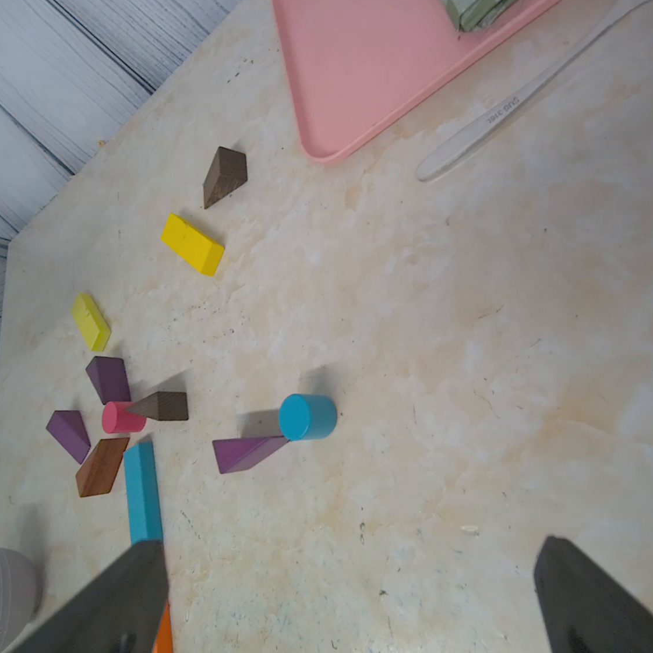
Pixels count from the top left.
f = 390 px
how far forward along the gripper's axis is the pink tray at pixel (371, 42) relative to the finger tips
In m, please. 0.299 metres.
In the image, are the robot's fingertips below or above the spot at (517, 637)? Above.
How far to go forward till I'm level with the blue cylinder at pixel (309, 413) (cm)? 14.1 centimetres.
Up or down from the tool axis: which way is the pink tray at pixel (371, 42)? Up.
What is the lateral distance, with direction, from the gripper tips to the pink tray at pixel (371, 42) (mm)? Right by 10 millimetres.
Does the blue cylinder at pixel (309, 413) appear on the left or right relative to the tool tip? Left.
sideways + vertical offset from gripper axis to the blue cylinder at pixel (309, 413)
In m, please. Left by 0.031 metres; down by 0.074 metres.
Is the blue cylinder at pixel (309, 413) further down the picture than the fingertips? No.
